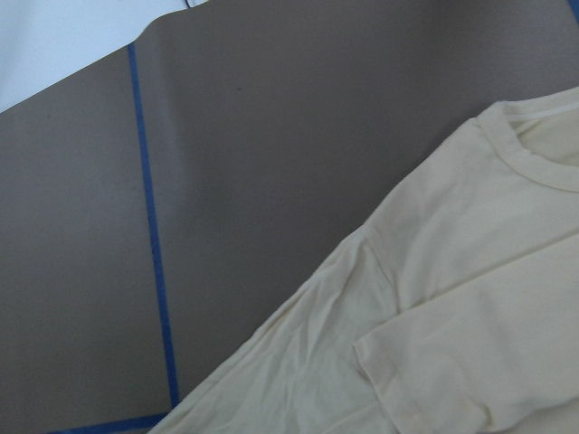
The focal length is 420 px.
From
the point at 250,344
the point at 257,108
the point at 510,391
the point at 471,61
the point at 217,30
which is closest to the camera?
the point at 510,391

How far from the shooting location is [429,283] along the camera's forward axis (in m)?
0.31

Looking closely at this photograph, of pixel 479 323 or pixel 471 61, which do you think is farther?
pixel 471 61

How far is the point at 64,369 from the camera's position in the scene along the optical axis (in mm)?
424

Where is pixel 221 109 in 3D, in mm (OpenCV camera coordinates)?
(-67, -102, 401)

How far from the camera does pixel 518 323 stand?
0.28 metres

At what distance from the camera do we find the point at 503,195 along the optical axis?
11.88 inches

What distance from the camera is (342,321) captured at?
1.073ft

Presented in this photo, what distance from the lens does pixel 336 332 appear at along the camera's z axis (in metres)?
0.33

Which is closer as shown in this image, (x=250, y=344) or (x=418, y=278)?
(x=418, y=278)

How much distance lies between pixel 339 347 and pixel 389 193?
12.7 cm

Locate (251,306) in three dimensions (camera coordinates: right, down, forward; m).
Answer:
(-0.034, 0.078, 0.361)

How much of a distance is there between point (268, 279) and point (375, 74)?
0.644 feet

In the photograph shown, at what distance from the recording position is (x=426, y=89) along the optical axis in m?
0.33

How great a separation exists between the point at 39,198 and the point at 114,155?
4.40 inches

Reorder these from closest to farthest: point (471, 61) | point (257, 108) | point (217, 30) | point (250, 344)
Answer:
point (471, 61), point (250, 344), point (257, 108), point (217, 30)

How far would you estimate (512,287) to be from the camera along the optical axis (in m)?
0.29

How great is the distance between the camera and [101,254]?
0.43m

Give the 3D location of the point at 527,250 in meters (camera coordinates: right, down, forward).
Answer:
(0.164, 0.024, 0.289)

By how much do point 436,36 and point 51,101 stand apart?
42.5 cm

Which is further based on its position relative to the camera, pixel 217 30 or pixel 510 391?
pixel 217 30

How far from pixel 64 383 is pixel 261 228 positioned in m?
0.26

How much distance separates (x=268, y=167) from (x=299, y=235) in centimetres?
6.9
